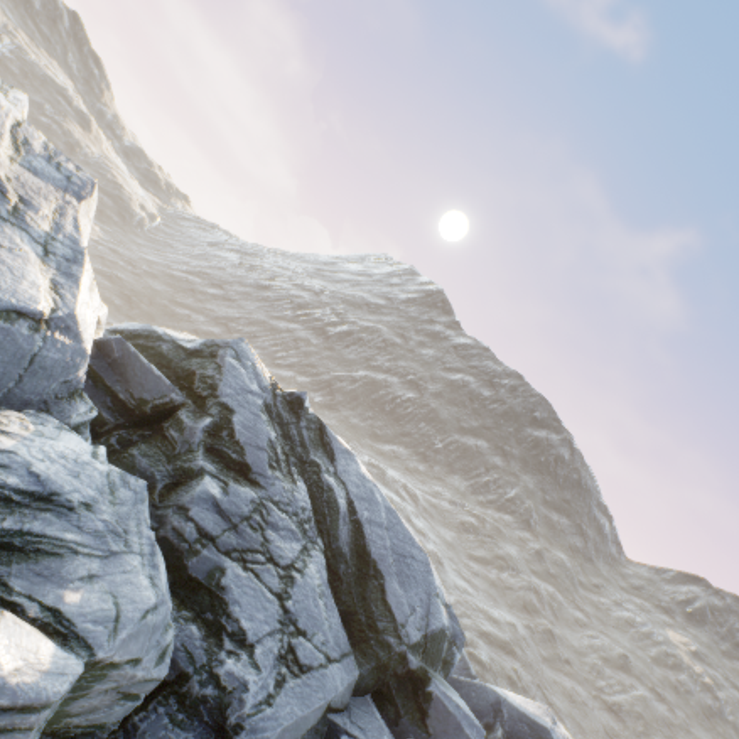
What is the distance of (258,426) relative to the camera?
51.8 ft

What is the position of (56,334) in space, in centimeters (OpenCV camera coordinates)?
(-632, -65, 1072)

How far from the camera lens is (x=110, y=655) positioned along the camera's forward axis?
24.2ft

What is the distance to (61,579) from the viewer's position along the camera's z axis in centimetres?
781

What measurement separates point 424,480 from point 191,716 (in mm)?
67742

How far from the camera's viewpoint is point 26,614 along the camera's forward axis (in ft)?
23.1

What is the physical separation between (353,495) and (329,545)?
2.01 m

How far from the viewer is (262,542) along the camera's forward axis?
43.2 ft

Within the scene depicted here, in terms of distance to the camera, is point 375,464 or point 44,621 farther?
point 375,464

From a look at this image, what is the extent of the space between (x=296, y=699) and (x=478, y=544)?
2234 inches

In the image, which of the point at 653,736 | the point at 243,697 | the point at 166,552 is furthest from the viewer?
the point at 653,736

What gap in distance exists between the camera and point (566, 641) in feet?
188

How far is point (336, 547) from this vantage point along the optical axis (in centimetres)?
1572

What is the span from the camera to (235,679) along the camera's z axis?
10.3 metres

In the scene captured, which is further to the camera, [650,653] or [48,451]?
[650,653]

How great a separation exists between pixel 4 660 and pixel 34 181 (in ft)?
37.4

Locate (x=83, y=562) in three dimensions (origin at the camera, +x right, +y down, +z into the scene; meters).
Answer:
(-4.64, 3.15, 8.28)

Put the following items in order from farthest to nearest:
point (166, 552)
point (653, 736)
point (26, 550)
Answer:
point (653, 736) → point (166, 552) → point (26, 550)

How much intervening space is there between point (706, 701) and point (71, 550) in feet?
274

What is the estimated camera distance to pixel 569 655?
180 ft

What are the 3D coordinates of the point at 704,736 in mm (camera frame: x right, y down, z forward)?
(37433, 41301, 58327)

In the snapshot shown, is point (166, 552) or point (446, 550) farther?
point (446, 550)

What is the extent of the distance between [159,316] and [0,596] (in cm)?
7600
